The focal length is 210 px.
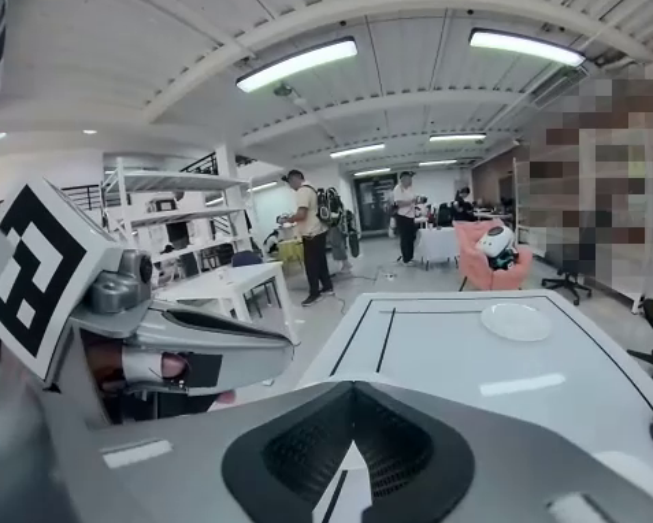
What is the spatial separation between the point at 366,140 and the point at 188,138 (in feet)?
12.092

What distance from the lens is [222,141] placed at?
320.6 centimetres

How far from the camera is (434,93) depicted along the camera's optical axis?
2435 mm

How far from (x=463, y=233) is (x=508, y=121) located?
11.663 feet

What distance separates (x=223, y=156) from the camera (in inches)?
129.24

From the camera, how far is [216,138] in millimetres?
3148

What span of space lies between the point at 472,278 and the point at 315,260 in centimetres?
184.8

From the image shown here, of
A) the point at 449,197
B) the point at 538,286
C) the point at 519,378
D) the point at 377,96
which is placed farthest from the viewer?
the point at 449,197

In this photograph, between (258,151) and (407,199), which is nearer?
(407,199)

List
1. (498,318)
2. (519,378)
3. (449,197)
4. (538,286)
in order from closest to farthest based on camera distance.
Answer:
(519,378), (498,318), (538,286), (449,197)

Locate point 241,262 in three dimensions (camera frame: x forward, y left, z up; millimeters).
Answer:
(2638, 1097, 1)

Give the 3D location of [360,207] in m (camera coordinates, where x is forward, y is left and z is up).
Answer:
(5.589, -0.916, 1.495)

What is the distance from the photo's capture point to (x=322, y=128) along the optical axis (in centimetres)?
369.5

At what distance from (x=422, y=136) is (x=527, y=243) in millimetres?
3436

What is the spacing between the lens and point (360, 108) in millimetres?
2844

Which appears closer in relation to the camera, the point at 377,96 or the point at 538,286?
the point at 538,286

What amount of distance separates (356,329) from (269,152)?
5.028 meters

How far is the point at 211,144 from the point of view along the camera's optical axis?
3156 millimetres

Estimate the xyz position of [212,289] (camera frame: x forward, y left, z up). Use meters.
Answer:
(1.272, 0.735, -0.169)

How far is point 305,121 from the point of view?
3152 mm

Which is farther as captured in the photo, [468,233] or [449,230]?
[449,230]

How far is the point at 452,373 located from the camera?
256mm

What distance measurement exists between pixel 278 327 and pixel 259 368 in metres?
2.440
